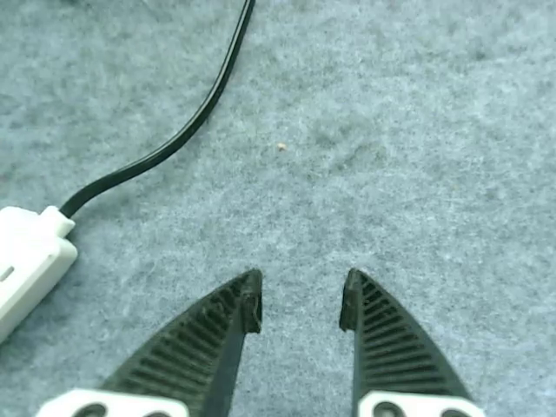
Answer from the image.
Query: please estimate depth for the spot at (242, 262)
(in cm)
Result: 15.7 cm.
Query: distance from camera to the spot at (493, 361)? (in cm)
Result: 15.1 cm.
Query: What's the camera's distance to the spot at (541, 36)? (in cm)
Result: 17.7 cm.
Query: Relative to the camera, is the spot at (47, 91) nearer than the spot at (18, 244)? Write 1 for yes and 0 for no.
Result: 0
